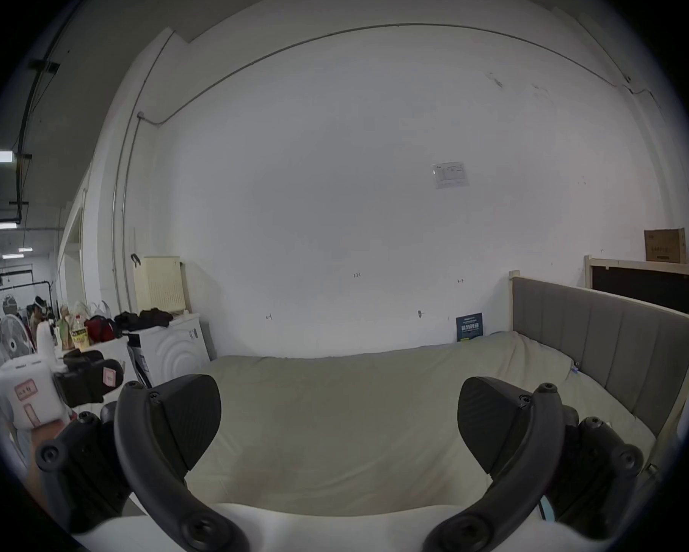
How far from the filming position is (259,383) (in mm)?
974

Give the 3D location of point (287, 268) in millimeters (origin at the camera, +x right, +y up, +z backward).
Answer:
(-370, 48, -1367)

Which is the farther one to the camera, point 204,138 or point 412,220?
point 204,138

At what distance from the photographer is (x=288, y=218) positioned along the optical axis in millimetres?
1344

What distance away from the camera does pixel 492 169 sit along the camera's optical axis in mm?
1068

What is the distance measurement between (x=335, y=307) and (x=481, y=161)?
134.5cm

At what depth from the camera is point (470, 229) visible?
3.738 feet

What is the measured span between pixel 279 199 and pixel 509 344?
5.291ft

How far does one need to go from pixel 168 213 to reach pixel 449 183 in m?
2.401

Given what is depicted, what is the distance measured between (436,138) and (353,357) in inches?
57.55

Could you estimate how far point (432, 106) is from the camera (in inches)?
43.59

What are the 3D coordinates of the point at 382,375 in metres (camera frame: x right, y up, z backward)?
(0.180, -0.463, -0.927)

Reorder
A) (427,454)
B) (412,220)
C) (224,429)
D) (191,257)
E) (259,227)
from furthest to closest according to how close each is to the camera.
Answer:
(191,257), (259,227), (412,220), (224,429), (427,454)

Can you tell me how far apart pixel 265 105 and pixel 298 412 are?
207.8cm

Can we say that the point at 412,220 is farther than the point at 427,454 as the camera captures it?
Yes

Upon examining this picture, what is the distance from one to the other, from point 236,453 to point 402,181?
1.519m

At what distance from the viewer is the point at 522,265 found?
42.10 inches

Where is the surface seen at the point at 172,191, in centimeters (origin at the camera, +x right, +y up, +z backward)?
(-167.5, 82.7, -155.8)

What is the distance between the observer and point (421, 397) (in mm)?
689

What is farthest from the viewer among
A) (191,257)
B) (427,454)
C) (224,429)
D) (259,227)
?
(191,257)

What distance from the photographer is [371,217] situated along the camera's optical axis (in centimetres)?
124.9

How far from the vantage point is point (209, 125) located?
4.722 ft

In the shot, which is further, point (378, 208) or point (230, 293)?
point (230, 293)
